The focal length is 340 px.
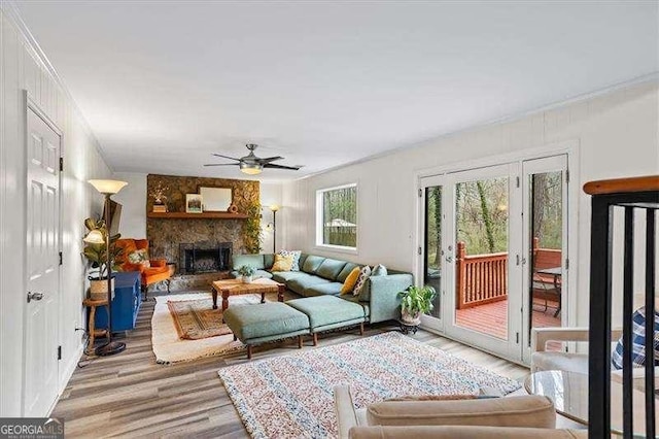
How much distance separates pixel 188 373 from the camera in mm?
3117

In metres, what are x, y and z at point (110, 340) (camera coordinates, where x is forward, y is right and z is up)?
(3.68, -2.39, -1.32)

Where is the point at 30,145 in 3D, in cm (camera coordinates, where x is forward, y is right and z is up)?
(204, -181, 45)

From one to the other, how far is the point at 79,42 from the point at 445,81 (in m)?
2.44

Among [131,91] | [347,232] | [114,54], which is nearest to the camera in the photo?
[114,54]

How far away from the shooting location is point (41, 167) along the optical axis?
89.6 inches

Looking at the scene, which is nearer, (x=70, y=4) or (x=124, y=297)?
(x=70, y=4)

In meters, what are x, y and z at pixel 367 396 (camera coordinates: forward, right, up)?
(2.71, 0.30, -1.42)

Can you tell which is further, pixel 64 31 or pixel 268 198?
pixel 268 198

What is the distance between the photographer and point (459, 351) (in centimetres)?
371

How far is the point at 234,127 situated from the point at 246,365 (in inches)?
98.7

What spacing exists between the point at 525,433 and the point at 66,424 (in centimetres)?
284

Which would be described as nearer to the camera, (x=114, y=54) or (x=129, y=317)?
(x=114, y=54)

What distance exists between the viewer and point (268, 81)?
2574 millimetres

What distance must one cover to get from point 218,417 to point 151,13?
2567 mm

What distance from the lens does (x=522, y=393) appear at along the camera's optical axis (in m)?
2.76

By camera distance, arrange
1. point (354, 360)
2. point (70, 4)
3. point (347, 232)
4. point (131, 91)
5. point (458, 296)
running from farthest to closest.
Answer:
point (347, 232), point (458, 296), point (354, 360), point (131, 91), point (70, 4)

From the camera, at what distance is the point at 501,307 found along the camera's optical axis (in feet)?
12.0

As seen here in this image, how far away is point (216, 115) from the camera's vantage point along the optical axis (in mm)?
3377

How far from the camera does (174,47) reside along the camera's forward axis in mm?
2070

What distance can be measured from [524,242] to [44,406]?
422 cm

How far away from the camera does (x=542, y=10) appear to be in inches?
66.9

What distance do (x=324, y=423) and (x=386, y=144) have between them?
3.39 metres
